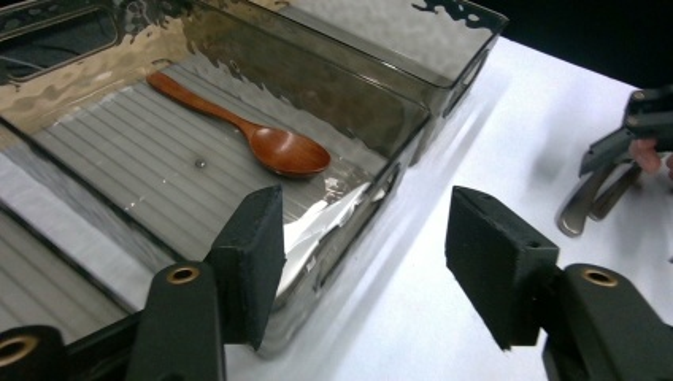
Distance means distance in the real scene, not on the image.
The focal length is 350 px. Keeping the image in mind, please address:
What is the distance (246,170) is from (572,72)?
0.404m

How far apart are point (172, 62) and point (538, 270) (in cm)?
34.7

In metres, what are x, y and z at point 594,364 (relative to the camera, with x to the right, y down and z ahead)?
(0.040, 0.027, 0.052)

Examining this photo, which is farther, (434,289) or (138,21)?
(138,21)

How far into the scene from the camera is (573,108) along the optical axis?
1.194 feet

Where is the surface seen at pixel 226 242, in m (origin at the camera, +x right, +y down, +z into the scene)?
(-0.023, 0.011, 0.071)

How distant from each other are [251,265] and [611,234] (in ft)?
1.000

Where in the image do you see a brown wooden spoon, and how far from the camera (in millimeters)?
[262,138], 265 millimeters

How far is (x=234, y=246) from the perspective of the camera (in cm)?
6.9

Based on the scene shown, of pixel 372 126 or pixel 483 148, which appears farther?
pixel 483 148

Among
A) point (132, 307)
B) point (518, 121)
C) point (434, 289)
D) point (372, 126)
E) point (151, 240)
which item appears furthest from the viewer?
point (518, 121)

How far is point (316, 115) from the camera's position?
272 millimetres

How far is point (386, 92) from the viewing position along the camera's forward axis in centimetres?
22.1

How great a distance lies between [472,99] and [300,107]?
0.184 meters

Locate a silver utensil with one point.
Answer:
(318, 230)

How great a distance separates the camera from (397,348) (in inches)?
7.62

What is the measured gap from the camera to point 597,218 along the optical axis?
0.888ft

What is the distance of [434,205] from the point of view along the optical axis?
26.0 cm

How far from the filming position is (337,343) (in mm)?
191
